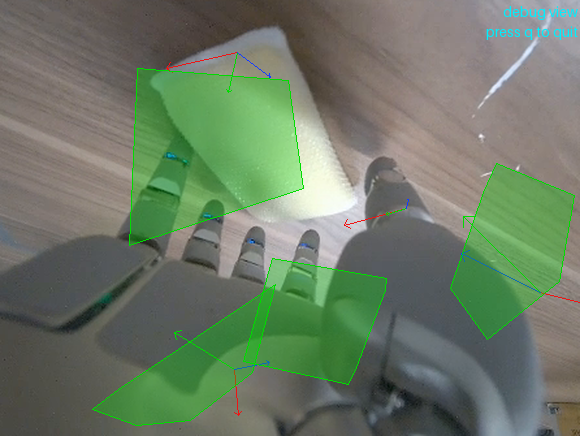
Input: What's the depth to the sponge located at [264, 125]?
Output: 0.141 meters
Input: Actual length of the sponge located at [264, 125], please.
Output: 0.101 meters
